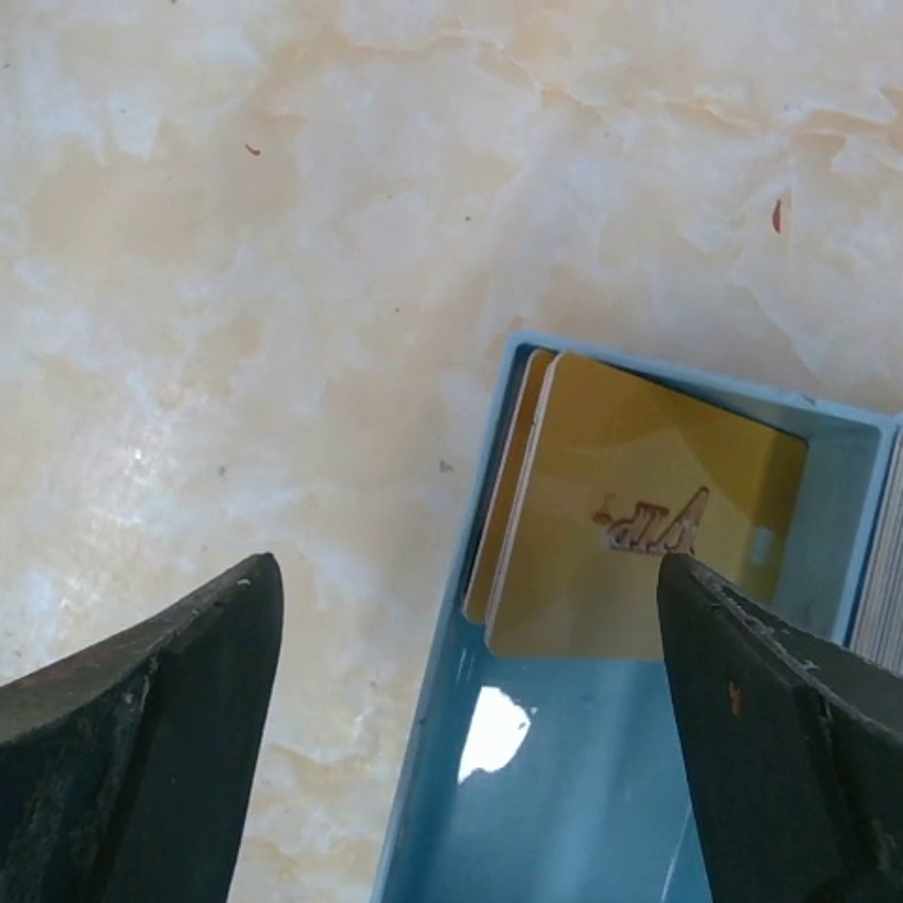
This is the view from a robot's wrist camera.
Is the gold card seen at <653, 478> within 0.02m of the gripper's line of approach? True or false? False
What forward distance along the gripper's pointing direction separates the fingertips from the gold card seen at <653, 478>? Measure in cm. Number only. 1.8
